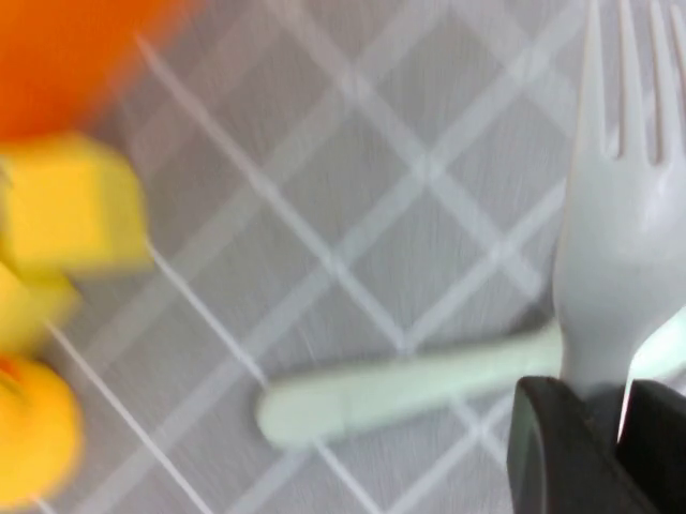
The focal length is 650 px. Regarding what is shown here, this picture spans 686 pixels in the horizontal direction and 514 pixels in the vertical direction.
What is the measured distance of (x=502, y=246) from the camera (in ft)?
0.753

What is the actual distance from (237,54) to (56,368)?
13.6 cm

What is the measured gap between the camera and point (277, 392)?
0.236m

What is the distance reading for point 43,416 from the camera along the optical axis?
0.748 ft

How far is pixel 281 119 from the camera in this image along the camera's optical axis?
23.6cm

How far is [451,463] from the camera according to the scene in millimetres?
230

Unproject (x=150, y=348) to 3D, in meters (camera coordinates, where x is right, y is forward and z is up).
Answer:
(-0.070, 0.242, -0.031)

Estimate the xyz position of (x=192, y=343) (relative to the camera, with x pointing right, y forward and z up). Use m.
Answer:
(-0.054, 0.240, -0.029)

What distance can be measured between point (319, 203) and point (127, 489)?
0.129m

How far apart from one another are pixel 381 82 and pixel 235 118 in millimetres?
54

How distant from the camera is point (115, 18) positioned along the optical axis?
21.5cm

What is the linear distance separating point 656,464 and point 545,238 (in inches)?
5.40

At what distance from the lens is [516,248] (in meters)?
0.229

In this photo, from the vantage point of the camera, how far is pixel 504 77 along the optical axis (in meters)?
0.227
